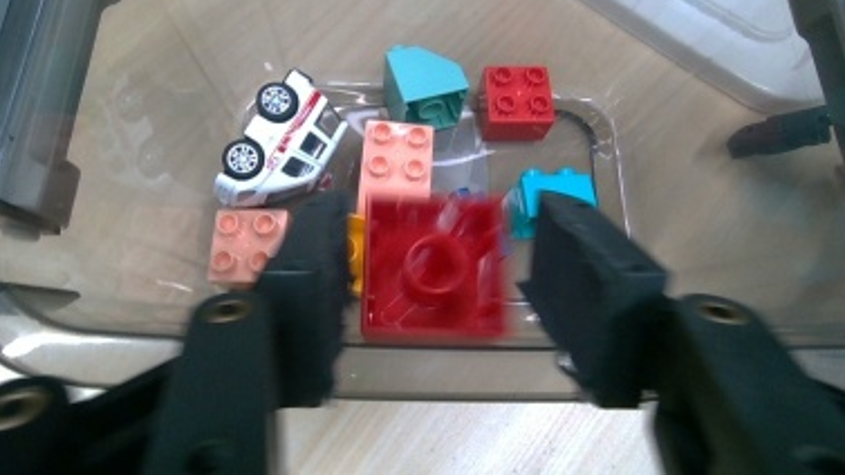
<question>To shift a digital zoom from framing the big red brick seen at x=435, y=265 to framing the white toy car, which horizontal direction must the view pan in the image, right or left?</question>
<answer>Left</answer>
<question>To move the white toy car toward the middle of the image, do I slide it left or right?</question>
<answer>Right</answer>
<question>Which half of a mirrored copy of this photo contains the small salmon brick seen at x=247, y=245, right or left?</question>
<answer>Right</answer>
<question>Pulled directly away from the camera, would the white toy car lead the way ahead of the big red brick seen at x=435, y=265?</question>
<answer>Yes</answer>
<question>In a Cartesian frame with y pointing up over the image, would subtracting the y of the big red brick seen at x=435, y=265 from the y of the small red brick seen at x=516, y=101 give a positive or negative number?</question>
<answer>Positive</answer>
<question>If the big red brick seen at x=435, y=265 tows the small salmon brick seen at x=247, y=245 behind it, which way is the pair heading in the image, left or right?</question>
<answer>Right</answer>
